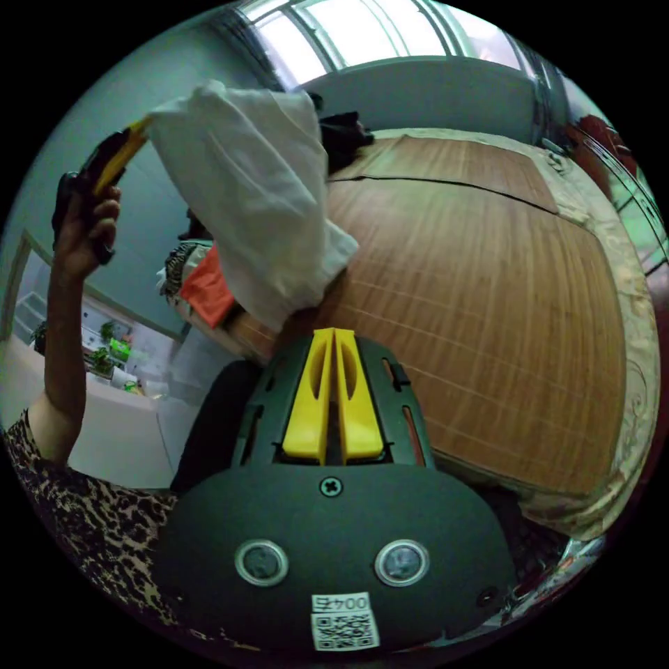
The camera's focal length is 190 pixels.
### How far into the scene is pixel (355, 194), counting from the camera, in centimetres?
Depth: 69 centimetres.

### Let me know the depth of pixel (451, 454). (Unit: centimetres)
The depth is 28 centimetres.

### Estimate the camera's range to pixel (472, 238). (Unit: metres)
Somewhere near 0.43 metres.

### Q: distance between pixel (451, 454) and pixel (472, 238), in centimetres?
56 centimetres

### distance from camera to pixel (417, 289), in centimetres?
Approximately 44 centimetres.

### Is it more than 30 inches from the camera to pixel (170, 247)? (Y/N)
Y

